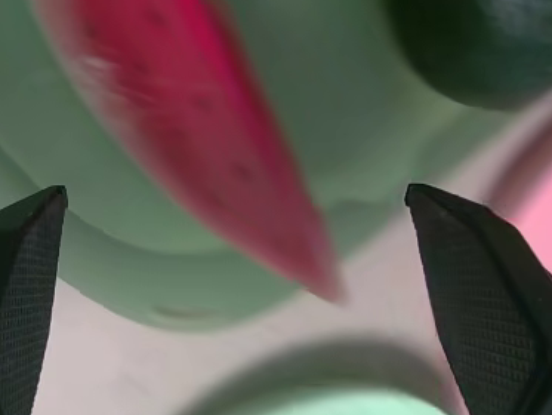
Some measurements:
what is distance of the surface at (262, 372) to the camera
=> About 233 mm.
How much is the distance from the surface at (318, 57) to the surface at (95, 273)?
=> About 103 mm.
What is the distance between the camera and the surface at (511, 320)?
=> About 93 mm.
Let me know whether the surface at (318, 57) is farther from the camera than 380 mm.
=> Nope.
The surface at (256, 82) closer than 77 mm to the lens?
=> Nope.
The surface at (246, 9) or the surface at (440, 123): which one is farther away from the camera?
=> The surface at (440, 123).
